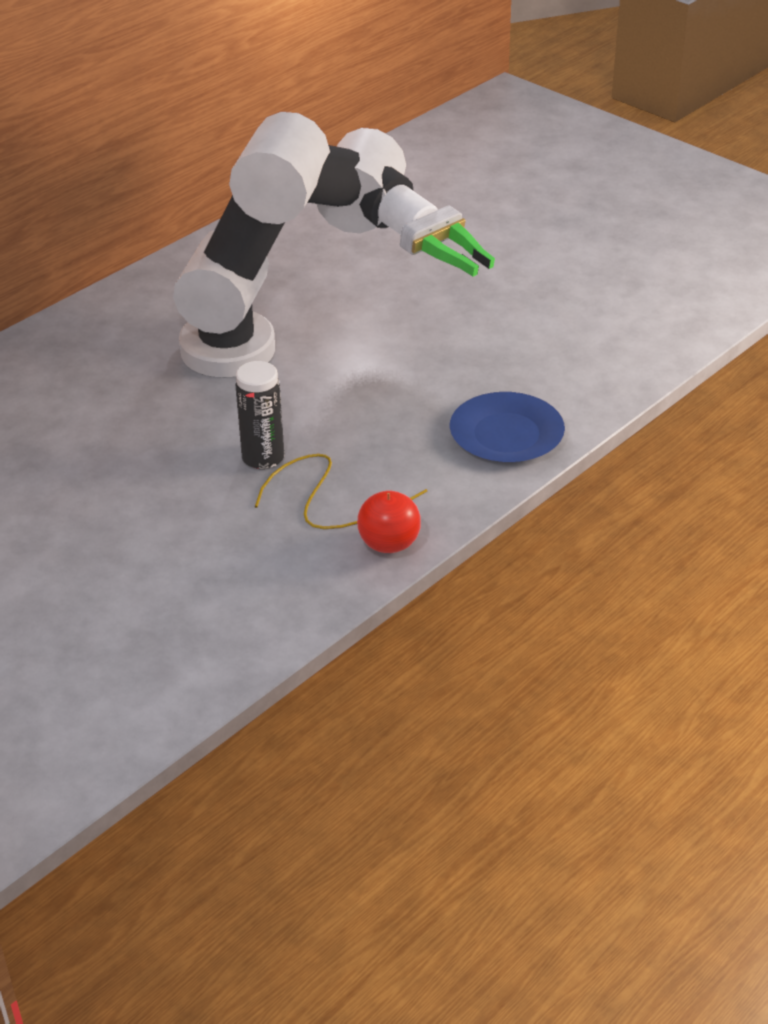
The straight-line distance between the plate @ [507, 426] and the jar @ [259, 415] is 37 cm.
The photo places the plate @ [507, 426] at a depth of 235 cm.
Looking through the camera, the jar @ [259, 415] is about 222 cm away.
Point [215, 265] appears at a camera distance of 235 cm.
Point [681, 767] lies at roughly 266 cm from the camera.
